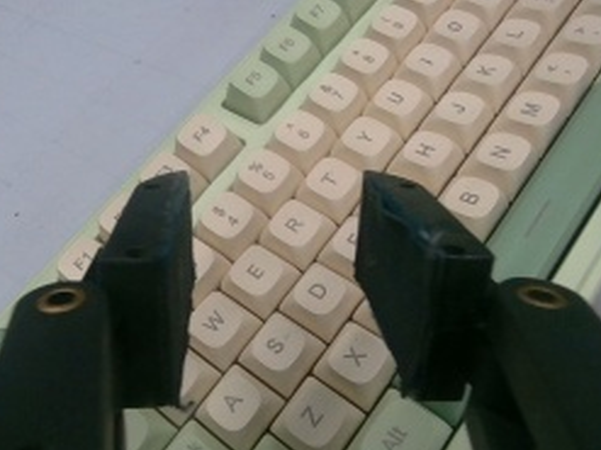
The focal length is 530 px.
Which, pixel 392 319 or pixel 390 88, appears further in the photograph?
pixel 390 88

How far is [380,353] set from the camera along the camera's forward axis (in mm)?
134

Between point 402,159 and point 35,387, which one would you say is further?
point 402,159

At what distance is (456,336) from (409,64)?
12.4cm

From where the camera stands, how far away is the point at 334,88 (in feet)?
0.598

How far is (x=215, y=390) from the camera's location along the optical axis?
13.6 centimetres

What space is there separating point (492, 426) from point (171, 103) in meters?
0.208

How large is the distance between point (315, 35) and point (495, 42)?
6.1cm

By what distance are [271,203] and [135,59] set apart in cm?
15.2

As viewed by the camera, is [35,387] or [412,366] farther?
[412,366]

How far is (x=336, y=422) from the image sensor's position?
12.7 centimetres

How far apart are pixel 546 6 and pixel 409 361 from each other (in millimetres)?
156

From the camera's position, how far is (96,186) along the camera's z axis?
227mm

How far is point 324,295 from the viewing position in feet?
0.479

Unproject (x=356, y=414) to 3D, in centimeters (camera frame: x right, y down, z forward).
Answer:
(1.4, 4.7, 13.0)

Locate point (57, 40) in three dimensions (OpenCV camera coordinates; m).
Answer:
(-0.139, -0.106, 0.294)

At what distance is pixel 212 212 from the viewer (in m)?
0.161

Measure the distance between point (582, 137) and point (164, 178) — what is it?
0.406ft

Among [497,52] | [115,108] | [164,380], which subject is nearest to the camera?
[164,380]

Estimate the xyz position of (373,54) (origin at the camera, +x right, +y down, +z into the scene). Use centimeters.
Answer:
(2.4, -5.8, 18.8)

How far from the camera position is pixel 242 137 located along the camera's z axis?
18.6 cm

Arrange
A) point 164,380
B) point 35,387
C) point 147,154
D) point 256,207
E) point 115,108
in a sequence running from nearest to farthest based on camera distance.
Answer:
point 35,387, point 164,380, point 256,207, point 147,154, point 115,108

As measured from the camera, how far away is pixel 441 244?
83 mm
